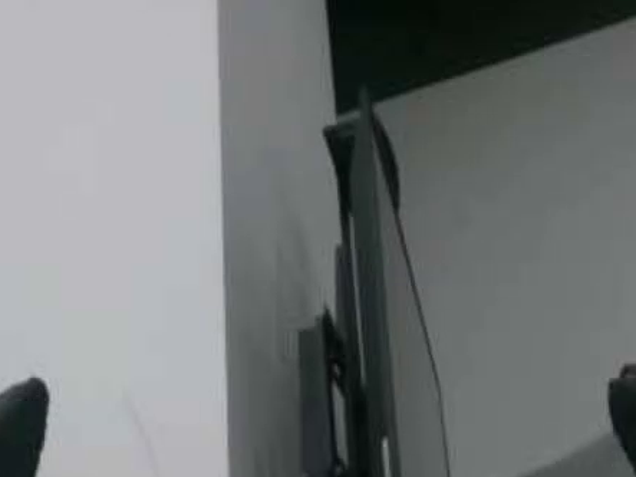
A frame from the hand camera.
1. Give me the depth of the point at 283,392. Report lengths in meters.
1.076 meters
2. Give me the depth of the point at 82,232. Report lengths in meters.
0.977 meters
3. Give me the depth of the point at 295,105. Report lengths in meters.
1.396 meters
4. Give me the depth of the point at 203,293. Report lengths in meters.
0.887 meters
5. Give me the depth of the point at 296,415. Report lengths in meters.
1.124 meters
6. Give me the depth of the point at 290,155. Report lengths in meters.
1.320 meters
